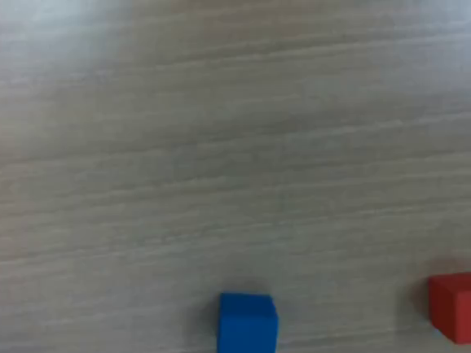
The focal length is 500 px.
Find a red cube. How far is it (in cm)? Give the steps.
Location: (450, 289)
Edges: (449, 274), (449, 338)
Span in the image = 338 - 274 = 64 px
Actual span ≈ 3.0 cm
Distance from the camera = focal length × actual span / span in the image = 500 × 3.0 / 64 = 23.4 cm
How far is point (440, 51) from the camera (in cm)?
22.5
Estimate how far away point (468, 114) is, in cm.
23.1
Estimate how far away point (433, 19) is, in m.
0.22
